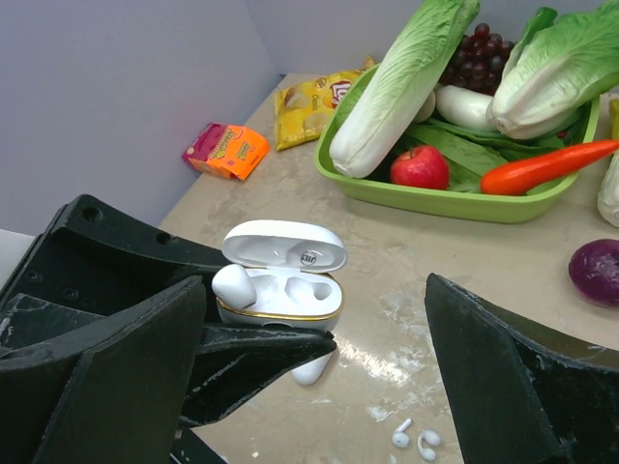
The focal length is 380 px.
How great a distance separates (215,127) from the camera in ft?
2.64

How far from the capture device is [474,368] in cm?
10.1

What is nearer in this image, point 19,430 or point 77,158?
point 19,430

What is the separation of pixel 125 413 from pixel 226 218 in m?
0.62

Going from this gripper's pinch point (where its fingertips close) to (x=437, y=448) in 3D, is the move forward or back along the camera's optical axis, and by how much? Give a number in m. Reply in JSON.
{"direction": "forward", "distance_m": 0.235}

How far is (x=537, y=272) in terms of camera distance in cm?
44.9

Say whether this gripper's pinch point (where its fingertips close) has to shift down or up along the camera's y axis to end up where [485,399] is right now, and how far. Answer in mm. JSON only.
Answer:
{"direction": "down", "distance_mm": 23}

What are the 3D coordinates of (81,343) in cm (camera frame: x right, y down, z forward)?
(-5.0, 2.3, 8.0)

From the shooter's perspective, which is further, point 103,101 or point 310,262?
point 103,101

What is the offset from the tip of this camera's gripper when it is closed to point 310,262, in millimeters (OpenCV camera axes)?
(-1, -7, 16)

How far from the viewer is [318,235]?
0.16 m

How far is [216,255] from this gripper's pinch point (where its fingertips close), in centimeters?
5.2

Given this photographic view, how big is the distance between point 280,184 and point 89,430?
634mm

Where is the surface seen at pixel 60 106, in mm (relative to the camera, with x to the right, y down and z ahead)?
(-412, -210, 603)

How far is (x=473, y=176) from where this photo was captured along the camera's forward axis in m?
0.51

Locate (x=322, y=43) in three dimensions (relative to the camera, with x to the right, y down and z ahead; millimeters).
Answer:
(11, -402, 780)

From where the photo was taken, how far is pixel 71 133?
2.051ft

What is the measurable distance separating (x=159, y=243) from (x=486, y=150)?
462mm

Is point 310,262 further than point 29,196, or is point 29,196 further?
point 29,196

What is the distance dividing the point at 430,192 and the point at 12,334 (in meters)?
0.43

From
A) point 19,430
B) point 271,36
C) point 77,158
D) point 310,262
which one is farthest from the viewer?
point 271,36

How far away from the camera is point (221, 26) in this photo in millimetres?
782

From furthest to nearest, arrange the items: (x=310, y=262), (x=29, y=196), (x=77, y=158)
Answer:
(x=77, y=158)
(x=29, y=196)
(x=310, y=262)

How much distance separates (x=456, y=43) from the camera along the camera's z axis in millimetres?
511

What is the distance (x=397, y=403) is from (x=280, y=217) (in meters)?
0.35

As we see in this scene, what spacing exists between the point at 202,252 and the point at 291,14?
74.5 cm

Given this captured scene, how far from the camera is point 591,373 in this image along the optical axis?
58 millimetres
